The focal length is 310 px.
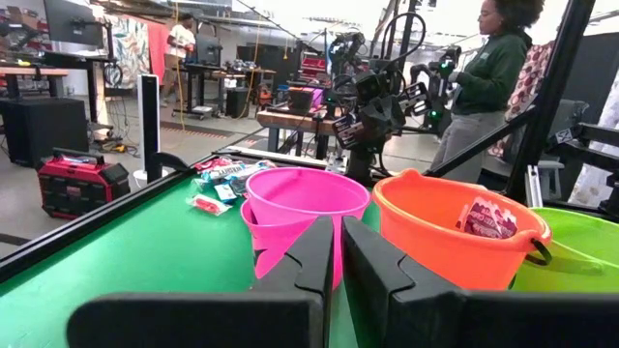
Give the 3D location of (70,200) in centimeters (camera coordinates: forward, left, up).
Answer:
(200.2, 155.8, -15.2)

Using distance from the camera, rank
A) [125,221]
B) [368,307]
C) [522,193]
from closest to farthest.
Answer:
[368,307] → [125,221] → [522,193]

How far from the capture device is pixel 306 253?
7.5 cm

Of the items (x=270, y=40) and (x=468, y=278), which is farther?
(x=270, y=40)

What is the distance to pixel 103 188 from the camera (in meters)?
1.921

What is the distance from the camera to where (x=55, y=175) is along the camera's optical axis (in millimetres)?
1944

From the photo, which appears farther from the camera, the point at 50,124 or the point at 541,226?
the point at 50,124

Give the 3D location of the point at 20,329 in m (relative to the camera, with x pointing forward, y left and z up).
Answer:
(0.275, 0.257, -0.134)

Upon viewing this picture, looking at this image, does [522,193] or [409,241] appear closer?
[409,241]

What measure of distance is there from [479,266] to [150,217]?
45.7 centimetres

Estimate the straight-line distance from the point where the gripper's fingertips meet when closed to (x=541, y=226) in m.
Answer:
0.266

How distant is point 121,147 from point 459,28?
392.2cm

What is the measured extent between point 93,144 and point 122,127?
2.243 ft

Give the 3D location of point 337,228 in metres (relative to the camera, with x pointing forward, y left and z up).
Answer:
(0.295, -0.024, -0.048)

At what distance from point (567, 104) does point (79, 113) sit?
4.162 metres

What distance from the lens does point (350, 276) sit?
0.088 meters

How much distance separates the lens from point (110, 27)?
379.8cm

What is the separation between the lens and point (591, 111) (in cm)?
264.2

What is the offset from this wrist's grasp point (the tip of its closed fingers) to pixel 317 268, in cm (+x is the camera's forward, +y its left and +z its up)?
(-4.2, 0.9, -0.1)

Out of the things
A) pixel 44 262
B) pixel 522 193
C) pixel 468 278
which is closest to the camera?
pixel 468 278

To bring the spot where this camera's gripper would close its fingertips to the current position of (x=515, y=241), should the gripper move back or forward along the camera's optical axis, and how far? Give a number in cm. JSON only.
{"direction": "forward", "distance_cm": 13.6}

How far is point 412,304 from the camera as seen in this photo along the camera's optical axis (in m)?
0.050

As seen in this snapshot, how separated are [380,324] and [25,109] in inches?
136.47

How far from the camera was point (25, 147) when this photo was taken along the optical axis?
2671 millimetres

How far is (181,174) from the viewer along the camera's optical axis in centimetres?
65.0

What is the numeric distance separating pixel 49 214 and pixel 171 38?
329.7 centimetres

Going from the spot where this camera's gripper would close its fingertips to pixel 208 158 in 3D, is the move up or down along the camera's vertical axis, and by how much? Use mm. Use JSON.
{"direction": "up", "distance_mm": 66}
